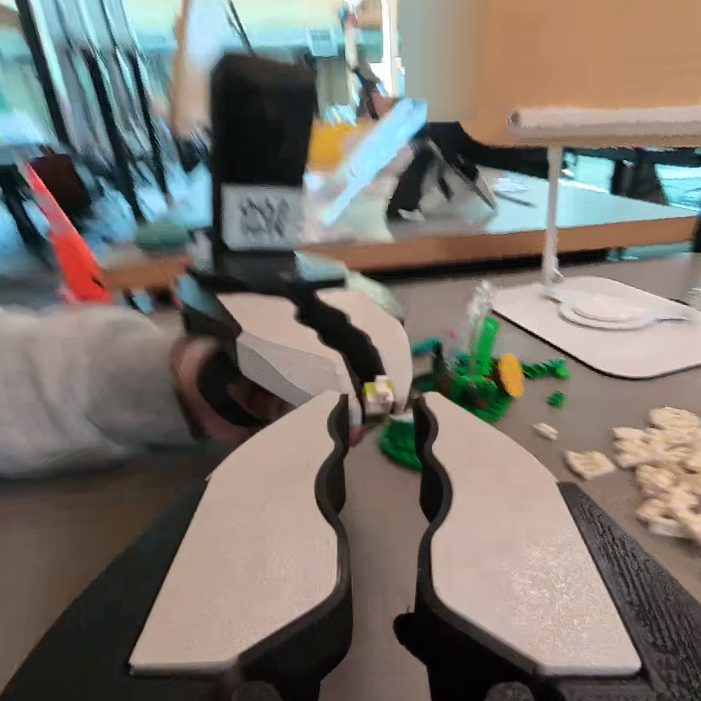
Compute the depth of the spot at pixel (248, 553) in camera coordinates. Round it. Write numbers in words. Answer: Eight centimetres
whats closer to the camera the spot at pixel (41, 681) or the spot at pixel (80, 348) Answer: The spot at pixel (41, 681)
Estimate depth: the spot at pixel (154, 372). Round it. Write numbers in words. Answer: Twenty-eight centimetres
